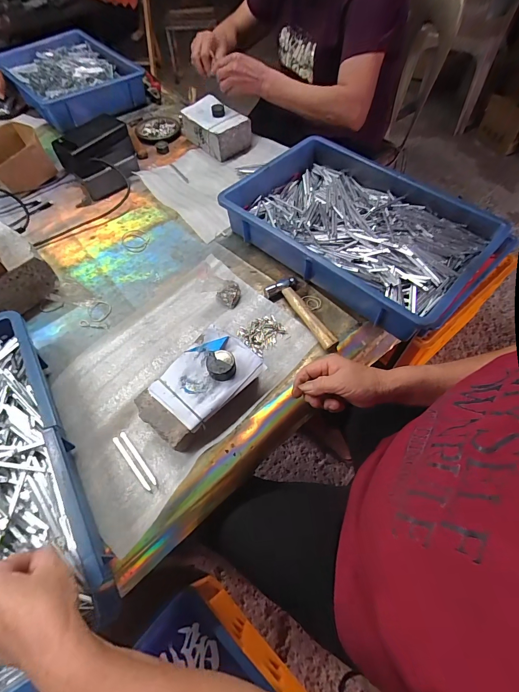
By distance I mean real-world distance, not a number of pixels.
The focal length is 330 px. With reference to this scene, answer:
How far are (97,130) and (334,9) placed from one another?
556 mm

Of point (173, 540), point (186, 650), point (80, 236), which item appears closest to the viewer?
point (173, 540)

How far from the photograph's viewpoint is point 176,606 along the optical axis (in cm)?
53.7

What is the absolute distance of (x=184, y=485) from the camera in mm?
412

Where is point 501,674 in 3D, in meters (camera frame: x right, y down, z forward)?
(0.109, 0.147, 0.144)

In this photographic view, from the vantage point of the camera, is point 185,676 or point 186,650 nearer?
point 185,676

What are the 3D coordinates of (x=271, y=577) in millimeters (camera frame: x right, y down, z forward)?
(16, 306, 431)

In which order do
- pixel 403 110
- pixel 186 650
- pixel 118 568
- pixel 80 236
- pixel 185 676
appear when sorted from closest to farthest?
pixel 185 676, pixel 118 568, pixel 186 650, pixel 80 236, pixel 403 110

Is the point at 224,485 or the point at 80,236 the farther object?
the point at 80,236

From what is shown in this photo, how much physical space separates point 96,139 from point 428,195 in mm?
683

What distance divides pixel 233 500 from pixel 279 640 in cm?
50.8

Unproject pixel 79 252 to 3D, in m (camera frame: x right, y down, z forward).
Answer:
(-0.341, -0.178, 0.634)

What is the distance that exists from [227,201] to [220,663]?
0.77m

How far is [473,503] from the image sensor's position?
214mm

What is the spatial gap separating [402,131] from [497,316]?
3.508ft

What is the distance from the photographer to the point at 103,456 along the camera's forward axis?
1.431ft

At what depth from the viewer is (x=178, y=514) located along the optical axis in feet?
1.36

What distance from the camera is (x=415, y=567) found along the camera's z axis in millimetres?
226

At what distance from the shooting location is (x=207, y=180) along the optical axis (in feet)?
2.40

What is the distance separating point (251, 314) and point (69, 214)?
18.04 inches

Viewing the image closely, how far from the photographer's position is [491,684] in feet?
0.48

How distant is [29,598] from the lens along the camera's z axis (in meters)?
0.26

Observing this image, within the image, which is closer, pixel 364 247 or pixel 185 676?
pixel 185 676
